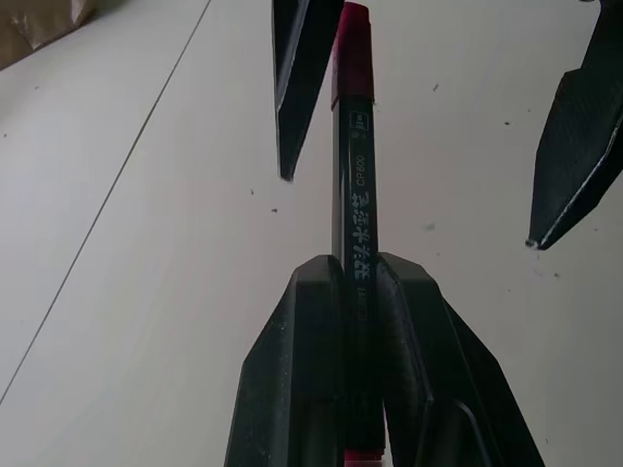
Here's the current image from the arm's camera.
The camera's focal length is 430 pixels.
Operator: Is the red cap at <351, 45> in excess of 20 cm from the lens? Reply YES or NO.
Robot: NO
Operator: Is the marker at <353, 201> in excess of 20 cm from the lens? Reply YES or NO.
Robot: NO
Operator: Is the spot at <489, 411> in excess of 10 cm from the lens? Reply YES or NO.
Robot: NO
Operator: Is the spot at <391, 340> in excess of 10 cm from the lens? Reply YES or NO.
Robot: NO
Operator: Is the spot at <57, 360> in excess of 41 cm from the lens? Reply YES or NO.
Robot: NO
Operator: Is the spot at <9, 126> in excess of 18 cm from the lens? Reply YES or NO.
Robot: YES
